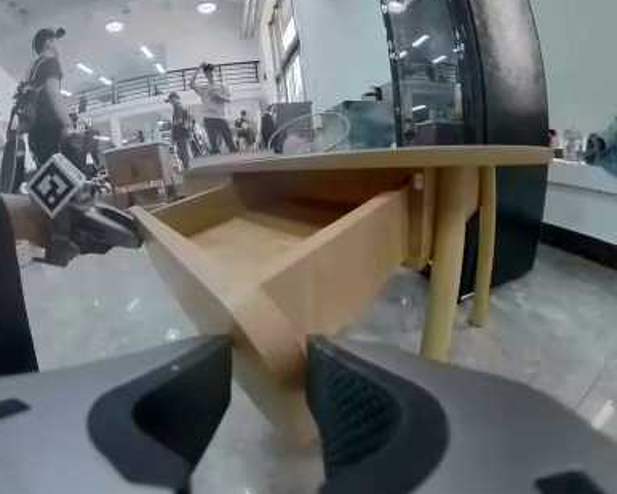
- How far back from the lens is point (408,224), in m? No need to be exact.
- 0.25 m
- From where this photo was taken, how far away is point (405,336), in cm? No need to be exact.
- 65 cm
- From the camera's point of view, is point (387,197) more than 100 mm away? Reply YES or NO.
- YES
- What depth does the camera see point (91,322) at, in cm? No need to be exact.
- 65 cm
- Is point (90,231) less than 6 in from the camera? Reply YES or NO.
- NO
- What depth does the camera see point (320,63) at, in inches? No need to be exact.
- 111 in
